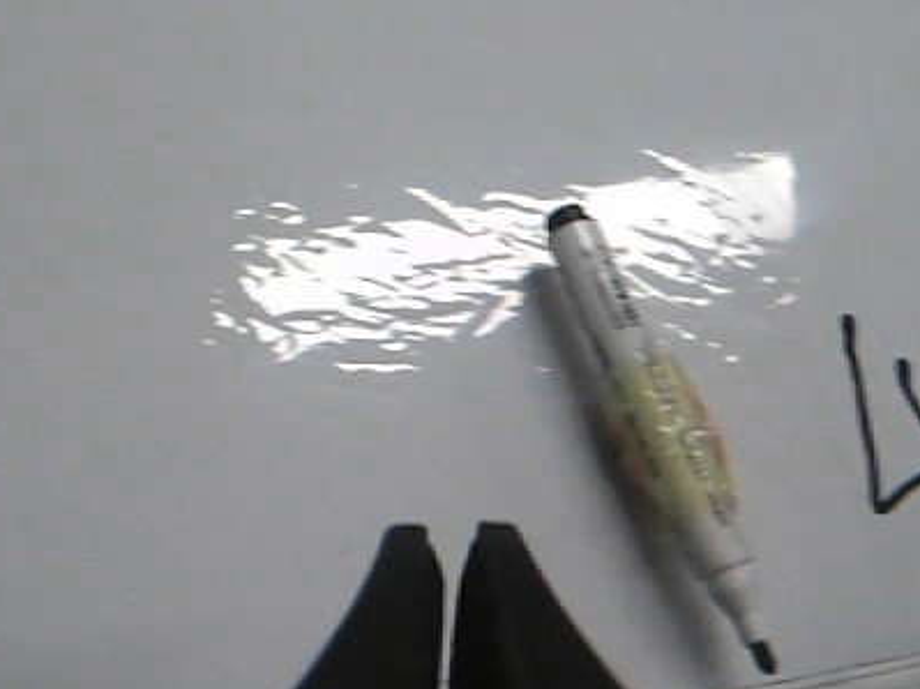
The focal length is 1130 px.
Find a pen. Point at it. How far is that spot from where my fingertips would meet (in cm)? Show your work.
Where the fingertips would meet: pixel (446, 606), depth ≈ 11.6 cm
Pen: pixel (651, 399), depth ≈ 29.4 cm
Forward = object depth - fingertip depth = 29.4 - 11.6 = 17.8 cm
Right of the fingertips ≈ 5.2 cm
Down from the fingertips ≈ -0.3 cm
Total distance = sqrt(forward^2 + right^2 + down^2) = sqrt(17.8^2 + 5.2^2 + (-0.3)^2) = 18.5 cm
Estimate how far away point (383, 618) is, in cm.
9.2
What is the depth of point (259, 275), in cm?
32.0
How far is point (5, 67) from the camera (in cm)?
33.4
